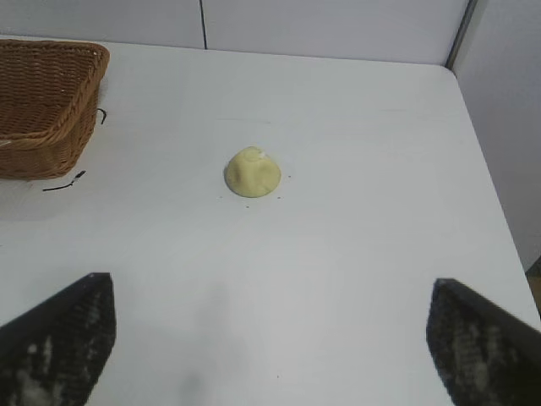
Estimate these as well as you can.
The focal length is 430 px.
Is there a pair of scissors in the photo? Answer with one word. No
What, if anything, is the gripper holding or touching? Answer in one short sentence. The gripper is not holding or touching anything.
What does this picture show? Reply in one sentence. A pale yellow rounded lump sits on a white table, with part of a brown woven basket at the upper left and two dark gripper fingers at the bottom corners.
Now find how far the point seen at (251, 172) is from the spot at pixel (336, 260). 12.8 cm
